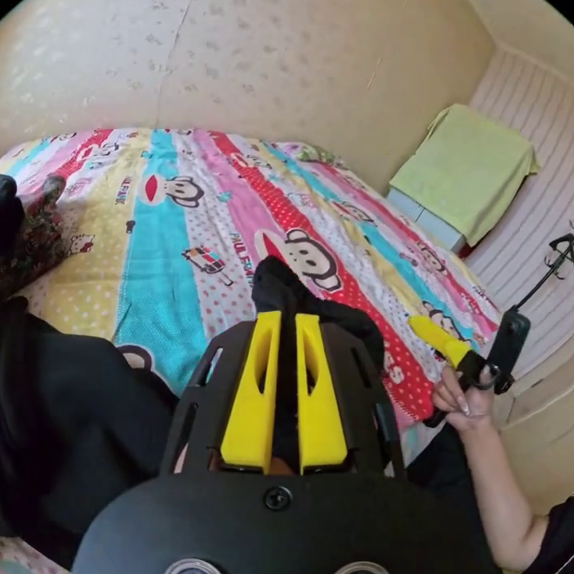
depth to point [209, 255]	432 millimeters
closest between point [398, 279] and point [433, 468]	point [433, 468]
point [433, 468]–point [420, 465] distance	34 millimeters
depth reading for point [155, 319]	282 millimeters
